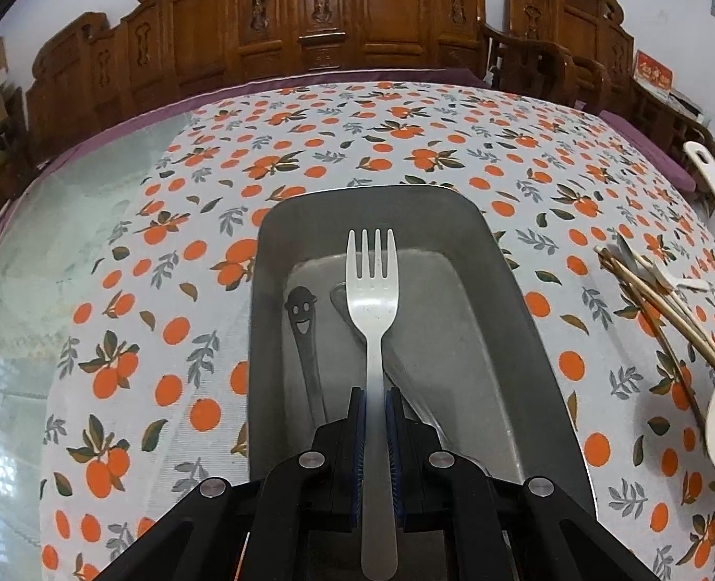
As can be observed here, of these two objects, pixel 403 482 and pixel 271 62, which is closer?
pixel 403 482

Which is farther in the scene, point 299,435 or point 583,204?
point 583,204

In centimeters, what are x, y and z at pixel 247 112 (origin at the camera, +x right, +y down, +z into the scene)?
(-17.1, -27.7, 42.0)

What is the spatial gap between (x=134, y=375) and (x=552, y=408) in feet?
0.78

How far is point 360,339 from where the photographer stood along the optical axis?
0.592 ft

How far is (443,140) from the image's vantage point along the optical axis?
0.34 meters

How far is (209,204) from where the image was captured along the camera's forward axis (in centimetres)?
27.2

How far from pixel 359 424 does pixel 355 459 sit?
17 mm

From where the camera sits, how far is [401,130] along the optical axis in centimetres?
35.1

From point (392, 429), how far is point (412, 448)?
11 mm

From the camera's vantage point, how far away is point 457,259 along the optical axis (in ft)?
0.67

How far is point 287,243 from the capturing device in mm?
195

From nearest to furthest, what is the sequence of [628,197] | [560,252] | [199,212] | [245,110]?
[560,252], [199,212], [628,197], [245,110]

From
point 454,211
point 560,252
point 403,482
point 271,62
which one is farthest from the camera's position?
point 271,62

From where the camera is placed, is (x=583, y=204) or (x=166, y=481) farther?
(x=583, y=204)

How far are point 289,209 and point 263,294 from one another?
0.06 m

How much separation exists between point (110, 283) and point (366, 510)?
10.46 inches

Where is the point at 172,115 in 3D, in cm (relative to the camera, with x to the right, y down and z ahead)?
(-61.3, -58.9, 81.3)

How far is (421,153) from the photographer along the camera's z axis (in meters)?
0.31

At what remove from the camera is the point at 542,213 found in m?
0.26

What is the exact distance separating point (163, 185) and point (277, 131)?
15.3cm

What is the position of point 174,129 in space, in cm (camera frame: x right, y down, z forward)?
(-30.2, -27.1, 41.9)

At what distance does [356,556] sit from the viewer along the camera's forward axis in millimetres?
110
